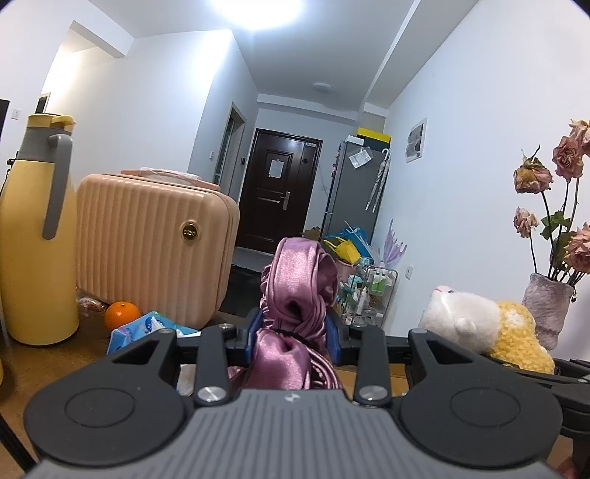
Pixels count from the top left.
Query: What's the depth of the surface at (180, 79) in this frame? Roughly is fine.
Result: 2.3 meters
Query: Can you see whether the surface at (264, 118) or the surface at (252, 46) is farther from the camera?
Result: The surface at (264, 118)
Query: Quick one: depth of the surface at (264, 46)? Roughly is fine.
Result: 2.6 meters
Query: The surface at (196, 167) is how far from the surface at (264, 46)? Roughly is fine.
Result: 1.7 meters
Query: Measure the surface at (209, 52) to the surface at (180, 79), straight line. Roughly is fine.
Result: 0.4 meters
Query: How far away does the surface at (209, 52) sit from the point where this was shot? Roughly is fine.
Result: 2.3 meters
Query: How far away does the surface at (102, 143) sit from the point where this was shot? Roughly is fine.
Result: 2.5 meters
